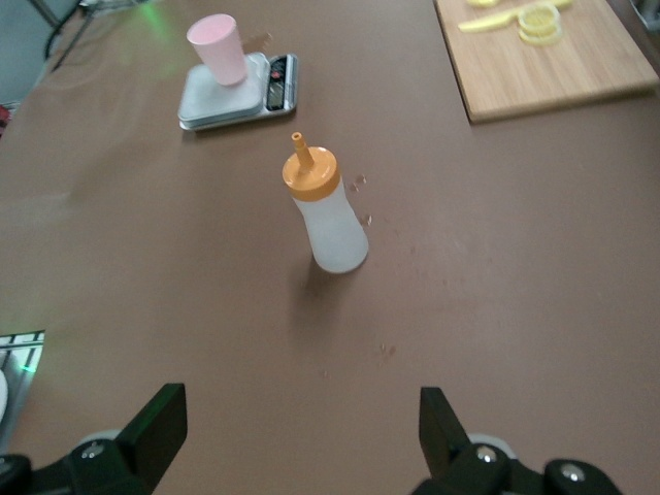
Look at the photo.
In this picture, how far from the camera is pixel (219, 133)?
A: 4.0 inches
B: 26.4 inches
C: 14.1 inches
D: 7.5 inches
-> B: 26.4 inches
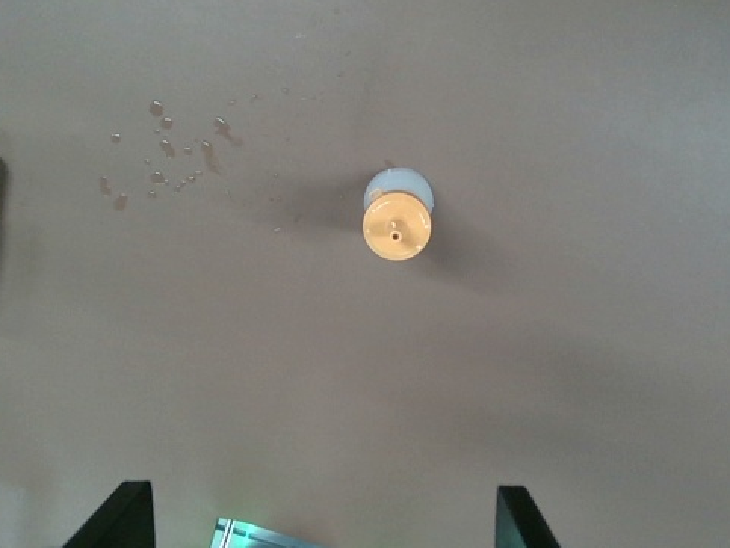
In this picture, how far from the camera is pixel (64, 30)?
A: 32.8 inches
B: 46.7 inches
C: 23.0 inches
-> C: 23.0 inches
